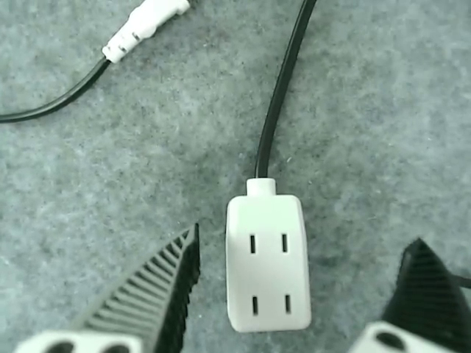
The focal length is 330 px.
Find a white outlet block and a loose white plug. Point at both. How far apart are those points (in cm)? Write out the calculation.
White outlet block: pixel (266, 265), depth: about 11.0 cm
Loose white plug: pixel (143, 22), depth: about 11.5 cm
Gap in the image plane: about 9.2 cm
Depth gap = 11.5 - 11.0 = 0.5 cm
Distance = sqrt(gap in the image plane^2 + depth gap^2) = sqrt(9.2^2 + 0.5^2) = 9.2 cm
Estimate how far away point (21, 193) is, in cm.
12.9
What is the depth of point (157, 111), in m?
0.126
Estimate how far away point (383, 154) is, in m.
0.130
